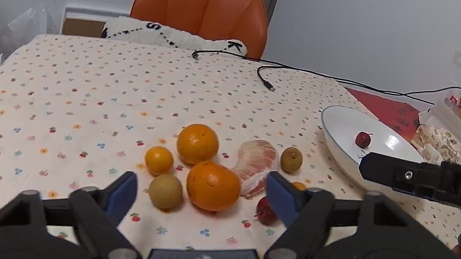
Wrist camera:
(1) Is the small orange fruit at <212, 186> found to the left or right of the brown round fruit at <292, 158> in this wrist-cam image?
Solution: left
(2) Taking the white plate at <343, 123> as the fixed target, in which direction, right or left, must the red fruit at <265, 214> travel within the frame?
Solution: right
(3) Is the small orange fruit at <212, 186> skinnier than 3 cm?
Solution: no
